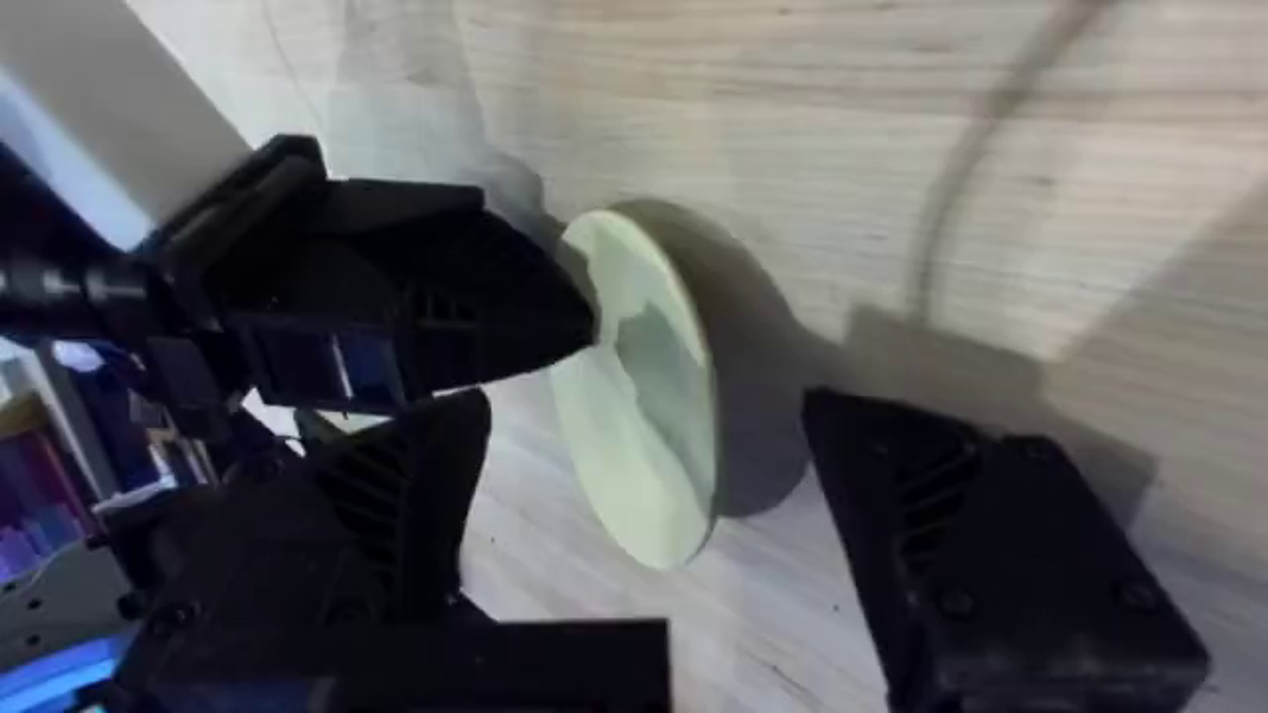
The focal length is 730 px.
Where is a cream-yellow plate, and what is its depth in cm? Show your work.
Position in the image: (636, 399)
Endpoints: (595, 213), (675, 562)
Span in the image = √((675 − 595)² + (562 − 213)²) = 358 px
Real span ≈ 10.9 cm
Distance from the camera = focal length × real span ÷ span in the image = 730 × 10.9 ÷ 358 = 22.2 cm
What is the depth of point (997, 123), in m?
0.148
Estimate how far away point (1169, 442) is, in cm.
14.6
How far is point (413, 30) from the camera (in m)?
0.282
